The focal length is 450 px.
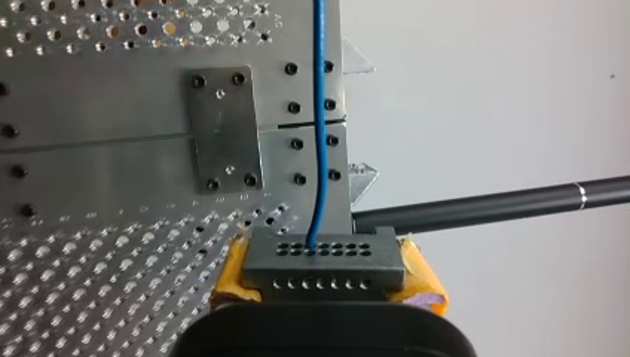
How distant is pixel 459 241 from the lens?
1.509 feet

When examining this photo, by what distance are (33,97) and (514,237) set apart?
0.455 meters

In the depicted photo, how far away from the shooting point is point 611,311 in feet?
1.690

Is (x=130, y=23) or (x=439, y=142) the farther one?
(x=439, y=142)

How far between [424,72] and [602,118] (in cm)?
20.3

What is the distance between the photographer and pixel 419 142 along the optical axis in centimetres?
43.2

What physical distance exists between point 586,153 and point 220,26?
38.6 centimetres

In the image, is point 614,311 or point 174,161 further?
point 614,311

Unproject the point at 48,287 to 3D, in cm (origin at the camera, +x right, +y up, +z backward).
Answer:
(-21.7, -7.8, -36.3)

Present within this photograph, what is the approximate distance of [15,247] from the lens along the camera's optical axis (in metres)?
0.352

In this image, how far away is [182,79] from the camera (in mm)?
348

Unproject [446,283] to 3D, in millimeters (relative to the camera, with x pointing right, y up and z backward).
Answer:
(135, -96, -466)

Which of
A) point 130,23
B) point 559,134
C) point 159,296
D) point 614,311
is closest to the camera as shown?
point 130,23

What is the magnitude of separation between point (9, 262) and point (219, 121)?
0.652ft

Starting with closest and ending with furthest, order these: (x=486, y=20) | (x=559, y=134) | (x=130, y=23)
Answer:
(x=130, y=23) → (x=486, y=20) → (x=559, y=134)

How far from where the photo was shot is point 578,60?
0.440 metres

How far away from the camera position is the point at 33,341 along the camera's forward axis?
1.216ft

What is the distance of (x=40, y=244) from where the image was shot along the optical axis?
1.165 ft

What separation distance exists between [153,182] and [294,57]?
152 mm

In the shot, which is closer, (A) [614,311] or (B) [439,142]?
(B) [439,142]

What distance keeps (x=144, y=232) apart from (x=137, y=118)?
0.305 feet

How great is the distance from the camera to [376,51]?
1.317ft

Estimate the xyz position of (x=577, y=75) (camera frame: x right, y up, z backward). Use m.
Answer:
(0.257, 0.115, -0.444)
